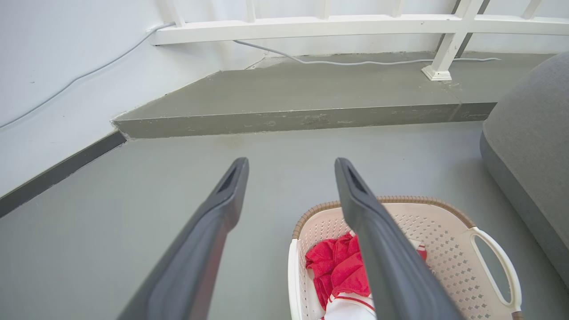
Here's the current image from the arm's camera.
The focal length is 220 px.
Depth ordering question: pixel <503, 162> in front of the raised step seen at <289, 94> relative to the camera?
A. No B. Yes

B.

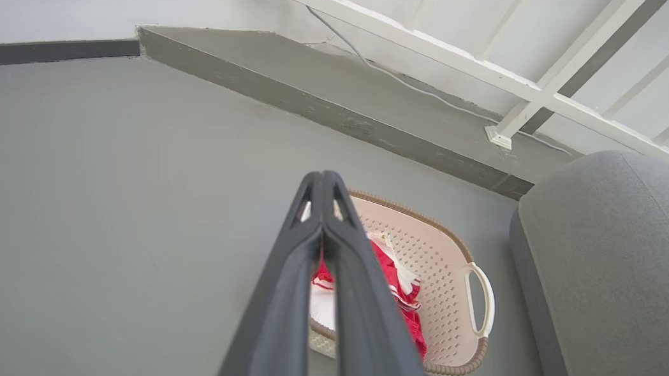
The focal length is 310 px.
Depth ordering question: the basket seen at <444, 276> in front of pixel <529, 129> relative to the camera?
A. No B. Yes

B.

